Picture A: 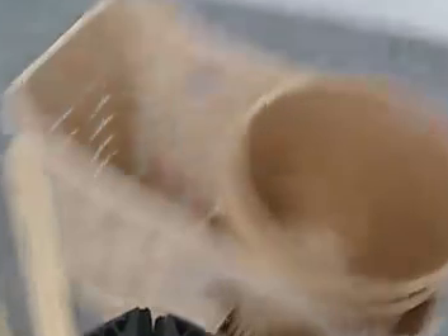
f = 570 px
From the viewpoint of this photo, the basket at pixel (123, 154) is 0.287 m away.
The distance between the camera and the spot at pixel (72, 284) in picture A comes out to 0.307 m.
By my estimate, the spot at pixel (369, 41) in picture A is 0.443 m from the camera.
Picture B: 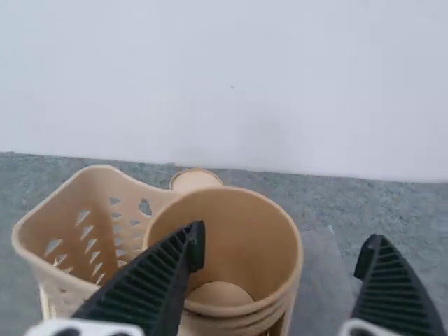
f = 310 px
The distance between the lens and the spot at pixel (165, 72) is 0.379 m.
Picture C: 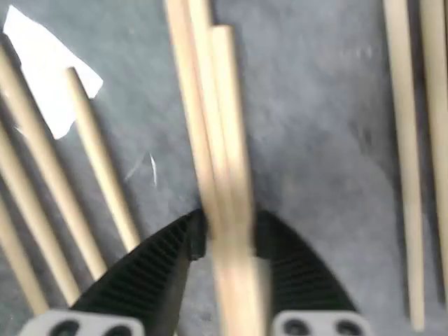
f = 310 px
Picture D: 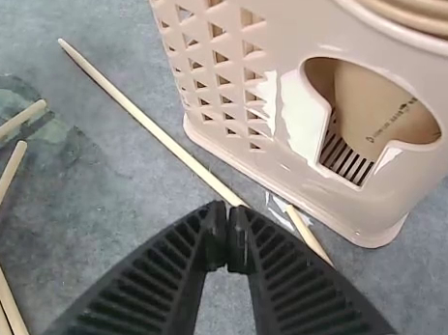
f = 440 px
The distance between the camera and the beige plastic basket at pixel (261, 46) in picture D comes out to 0.147 m.
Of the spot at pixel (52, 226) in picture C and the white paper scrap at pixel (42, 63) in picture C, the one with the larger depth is the spot at pixel (52, 226) in picture C.
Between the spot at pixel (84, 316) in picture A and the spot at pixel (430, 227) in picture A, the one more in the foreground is the spot at pixel (430, 227) in picture A.
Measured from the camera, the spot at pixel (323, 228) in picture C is 0.138 m away.
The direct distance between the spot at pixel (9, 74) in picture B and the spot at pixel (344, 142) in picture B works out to 0.443 m.
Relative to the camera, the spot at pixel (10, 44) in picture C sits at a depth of 0.110 m.
